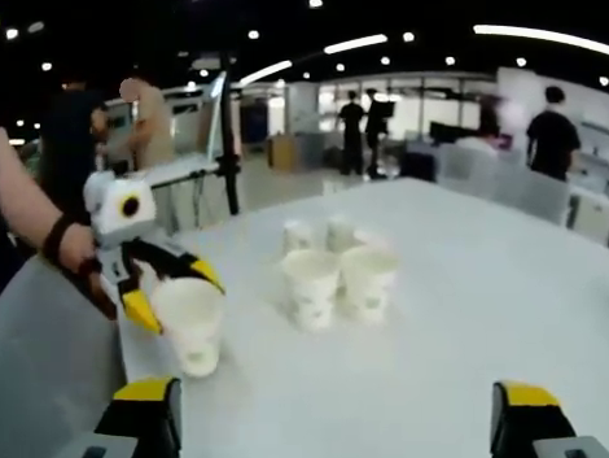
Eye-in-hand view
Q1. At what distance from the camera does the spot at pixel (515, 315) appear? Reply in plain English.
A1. Seen from the camera, the spot at pixel (515, 315) lies at a depth of 31.9 centimetres.

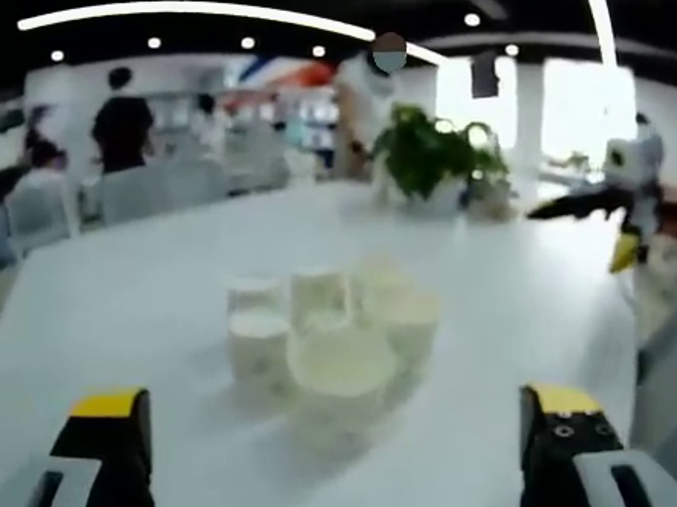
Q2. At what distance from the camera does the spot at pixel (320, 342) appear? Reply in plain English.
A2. Seen from the camera, the spot at pixel (320, 342) lies at a depth of 26.0 centimetres.

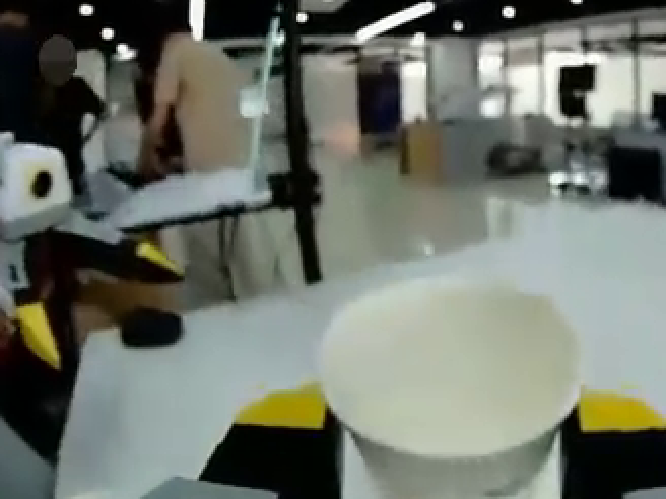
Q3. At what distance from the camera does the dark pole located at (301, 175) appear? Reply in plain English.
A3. Seen from the camera, the dark pole located at (301, 175) lies at a depth of 76.1 centimetres.

